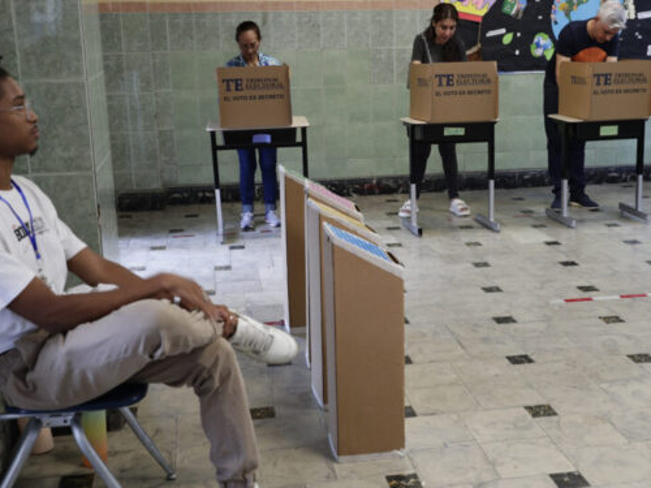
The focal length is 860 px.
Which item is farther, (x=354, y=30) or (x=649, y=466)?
(x=354, y=30)

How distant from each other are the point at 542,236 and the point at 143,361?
441 centimetres

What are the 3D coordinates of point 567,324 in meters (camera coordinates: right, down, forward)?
(1.19, 0.40, 4.22)

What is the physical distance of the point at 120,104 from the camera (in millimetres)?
7334

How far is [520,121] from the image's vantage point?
7.95 metres

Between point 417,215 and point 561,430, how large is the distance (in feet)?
12.9

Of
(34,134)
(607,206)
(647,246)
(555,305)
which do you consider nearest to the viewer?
(34,134)

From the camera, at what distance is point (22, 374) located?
2.25m

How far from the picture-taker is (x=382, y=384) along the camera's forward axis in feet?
9.29

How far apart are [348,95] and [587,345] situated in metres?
4.28

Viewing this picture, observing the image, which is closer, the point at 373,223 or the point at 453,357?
the point at 453,357

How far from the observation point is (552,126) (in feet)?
22.8

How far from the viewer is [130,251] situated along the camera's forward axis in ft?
19.9

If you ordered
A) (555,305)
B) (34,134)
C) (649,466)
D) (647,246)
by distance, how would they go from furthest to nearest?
(647,246) > (555,305) > (649,466) > (34,134)

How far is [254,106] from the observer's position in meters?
6.12

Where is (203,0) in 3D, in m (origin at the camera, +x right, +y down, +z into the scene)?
(-1.02, -2.05, 7.32)

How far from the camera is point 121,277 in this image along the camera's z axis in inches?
107

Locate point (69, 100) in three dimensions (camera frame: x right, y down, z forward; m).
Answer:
(-0.87, -0.49, 2.99)

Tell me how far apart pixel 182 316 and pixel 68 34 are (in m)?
1.23

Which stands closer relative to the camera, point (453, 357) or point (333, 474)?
point (333, 474)

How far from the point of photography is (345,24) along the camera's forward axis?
7.52 meters

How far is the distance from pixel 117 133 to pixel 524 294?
4.08 m

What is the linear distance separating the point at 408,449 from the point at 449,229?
142 inches
